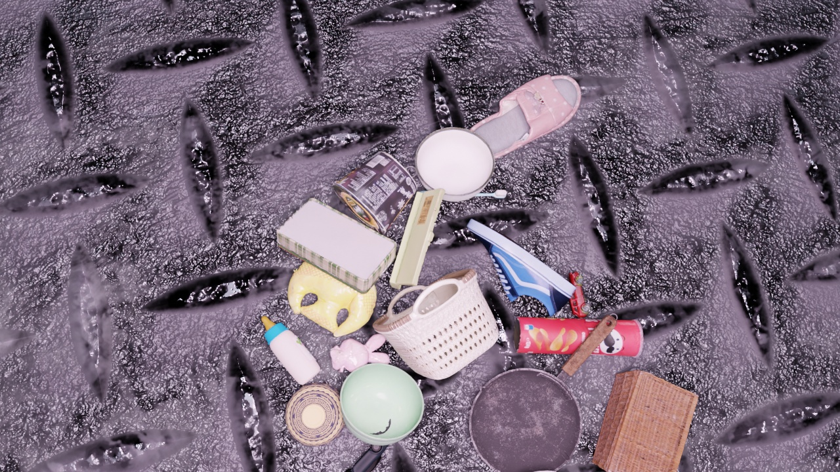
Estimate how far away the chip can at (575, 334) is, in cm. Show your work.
Edges: (519, 335), (643, 338)
Actual size parallel to the image plane: about 23.5 cm
Apparent size = sqrt((643 - 519)^2 + (338 - 335)^2) = 124 px
Focal length: about 600 px
Distance from the camera = focal length * actual size / apparent size = 600 * 23.5 / 124 = 113.7 cm
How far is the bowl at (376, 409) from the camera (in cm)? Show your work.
Edges: (340, 404), (424, 404)
Actual size parallel to the image plane: about 15.0 cm
Apparent size = 424 - 340 = 84 px
Distance from the camera = focal length * actual size / apparent size = 600 * 15.0 / 84 = 107.1 cm
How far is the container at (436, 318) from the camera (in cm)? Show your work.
Edges: (375, 331), (480, 288)
Actual size parallel to the image plane: about 19.7 cm
Apparent size = sqrt((480 - 375)^2 + (331 - 288)^2) = 113 px
Distance from the camera = focal length * actual size / apparent size = 600 * 19.7 / 113 = 104.6 cm
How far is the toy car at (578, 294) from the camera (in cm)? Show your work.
Edges: (572, 271), (582, 317)
Actual size parallel to the image plane: about 9.2 cm
Apparent size = sqrt((582 - 572)^2 + (317 - 271)^2) = 47 px
Distance from the camera = focal length * actual size / apparent size = 600 * 9.2 / 47 = 117.4 cm
